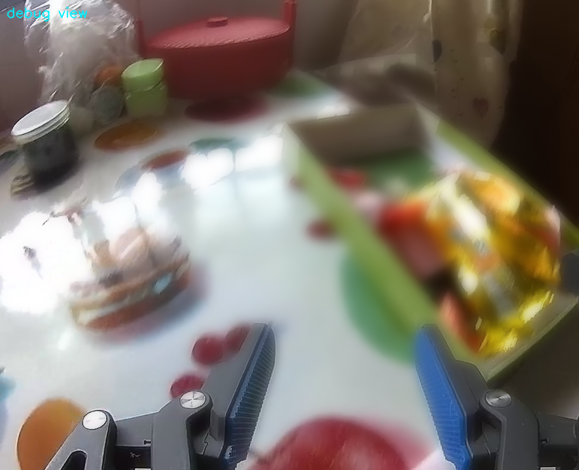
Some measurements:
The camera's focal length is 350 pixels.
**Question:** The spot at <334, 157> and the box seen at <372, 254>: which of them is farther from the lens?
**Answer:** the spot at <334, 157>

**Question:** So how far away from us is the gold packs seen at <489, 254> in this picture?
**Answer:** approx. 0.188 metres

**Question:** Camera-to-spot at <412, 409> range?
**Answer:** approx. 0.153 metres

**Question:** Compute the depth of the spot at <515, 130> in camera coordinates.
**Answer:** approx. 0.689 metres

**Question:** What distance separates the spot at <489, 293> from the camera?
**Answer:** approx. 0.172 metres

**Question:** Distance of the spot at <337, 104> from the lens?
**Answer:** approx. 0.398 metres

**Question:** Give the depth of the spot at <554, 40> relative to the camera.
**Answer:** approx. 0.533 metres

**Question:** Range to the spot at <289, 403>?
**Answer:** approx. 0.158 metres

